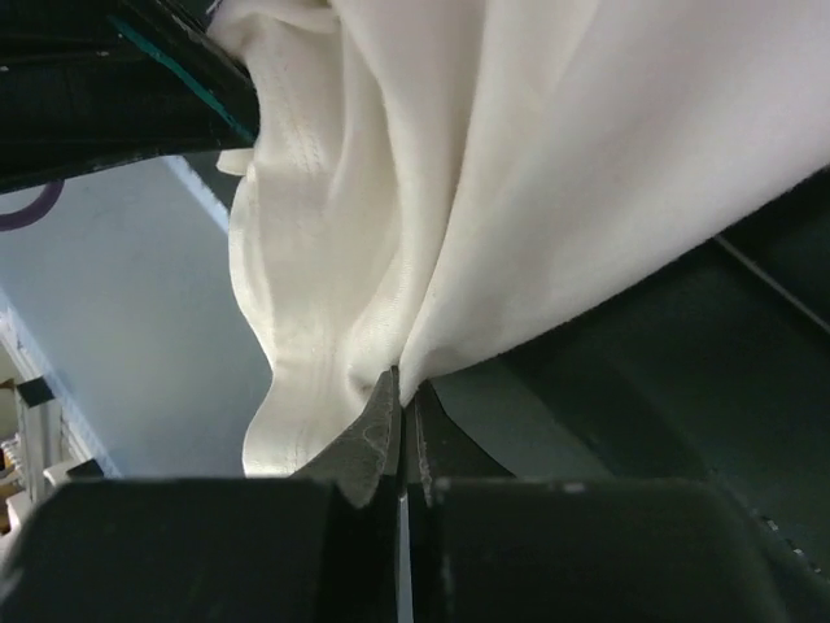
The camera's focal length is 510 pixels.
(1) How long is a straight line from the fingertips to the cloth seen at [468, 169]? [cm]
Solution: 6.3cm away.
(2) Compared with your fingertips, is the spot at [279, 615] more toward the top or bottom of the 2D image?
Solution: The spot at [279, 615] is closer to the bottom edge than the fingertips.
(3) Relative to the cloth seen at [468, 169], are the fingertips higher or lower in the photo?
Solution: The fingertips are lower in the photo.
